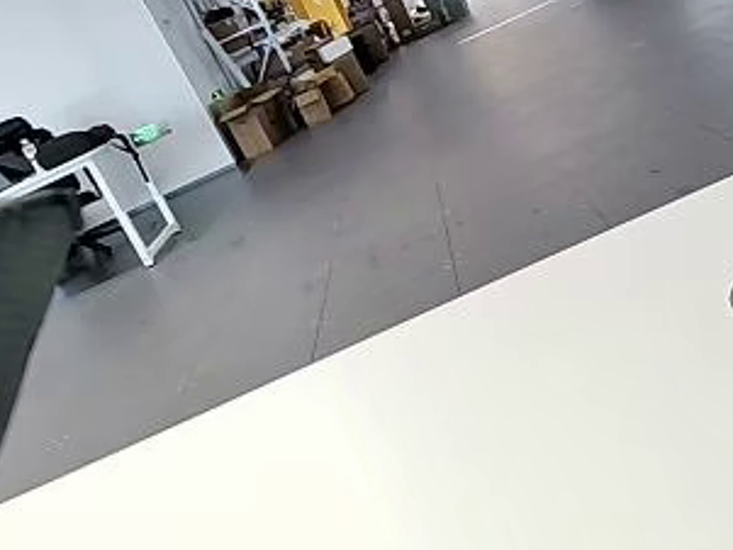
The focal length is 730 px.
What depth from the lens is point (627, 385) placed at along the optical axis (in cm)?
36.5

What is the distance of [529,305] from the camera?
1.637 feet

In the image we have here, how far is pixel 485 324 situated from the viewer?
0.505m

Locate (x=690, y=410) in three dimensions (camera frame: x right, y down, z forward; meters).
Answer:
(0.147, 0.062, 0.324)

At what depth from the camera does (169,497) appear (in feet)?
1.661

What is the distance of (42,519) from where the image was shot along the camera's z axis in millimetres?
566

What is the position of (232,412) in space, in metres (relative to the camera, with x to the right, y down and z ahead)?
(-0.096, 0.100, 0.585)

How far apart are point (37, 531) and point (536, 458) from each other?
36.5 centimetres

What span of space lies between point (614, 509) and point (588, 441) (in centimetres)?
4.7

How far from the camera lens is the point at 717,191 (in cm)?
50.5

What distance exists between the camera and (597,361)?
1.300 feet

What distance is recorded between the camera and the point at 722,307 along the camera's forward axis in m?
0.380

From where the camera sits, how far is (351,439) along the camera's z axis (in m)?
0.459

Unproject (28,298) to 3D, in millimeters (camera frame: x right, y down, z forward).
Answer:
(-38, 2, 93)
